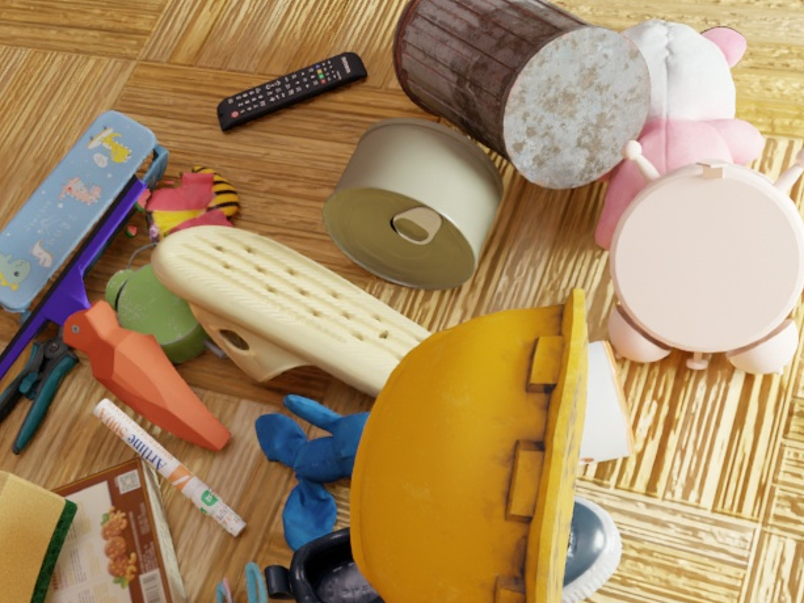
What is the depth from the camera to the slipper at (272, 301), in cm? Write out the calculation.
Edge pixels: (158, 243), (385, 384)
Actual span across the view: about 21.1 cm
Span in the image = sqrt((385 - 158)^2 + (384 - 243)^2) = 267 px
Focal length: about 1200 px
Depth = focal length * actual span / span in the image = 1200 * 21.1 / 267 = 94.8 cm
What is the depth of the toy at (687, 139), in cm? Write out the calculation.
Edge pixels: (642, 22), (608, 248)
Actual span across the view: about 18.1 cm
Span in the image = sqrt((642 - 608)^2 + (248 - 22)^2) = 229 px
Depth = focal length * actual span / span in the image = 1200 * 18.1 / 229 = 94.8 cm
